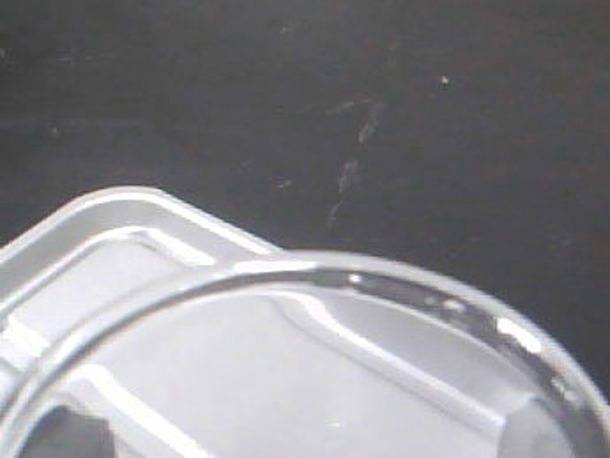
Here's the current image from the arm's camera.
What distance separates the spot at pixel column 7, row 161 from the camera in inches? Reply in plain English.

Relative to the camera, the spot at pixel column 7, row 161 sits at a depth of 10.8 inches.

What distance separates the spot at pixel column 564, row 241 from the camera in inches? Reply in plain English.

Relative to the camera, the spot at pixel column 564, row 241 sits at a depth of 9.0 inches.

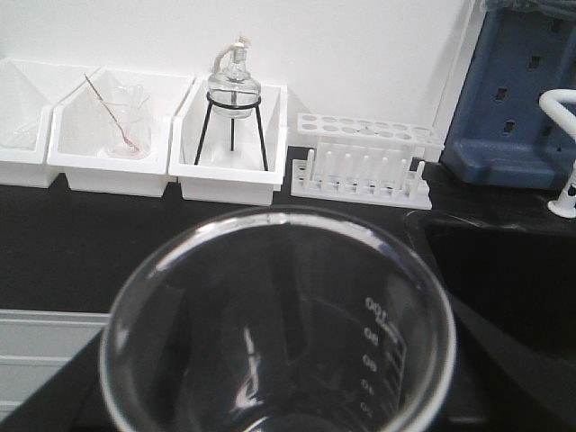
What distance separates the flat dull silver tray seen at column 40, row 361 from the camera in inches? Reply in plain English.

Relative to the camera, the flat dull silver tray seen at column 40, row 361 sits at a depth of 16.0 inches.

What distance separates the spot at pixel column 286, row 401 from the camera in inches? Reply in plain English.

Relative to the camera, the spot at pixel column 286, row 401 sits at a depth of 4.7 inches.

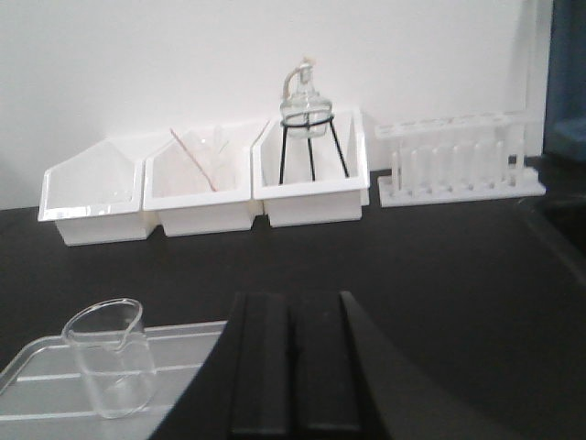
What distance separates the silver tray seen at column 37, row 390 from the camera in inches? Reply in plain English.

Relative to the camera, the silver tray seen at column 37, row 390 sits at a depth of 15.3 inches.

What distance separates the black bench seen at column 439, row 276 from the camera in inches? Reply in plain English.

Relative to the camera, the black bench seen at column 439, row 276 sits at a depth of 18.5 inches.

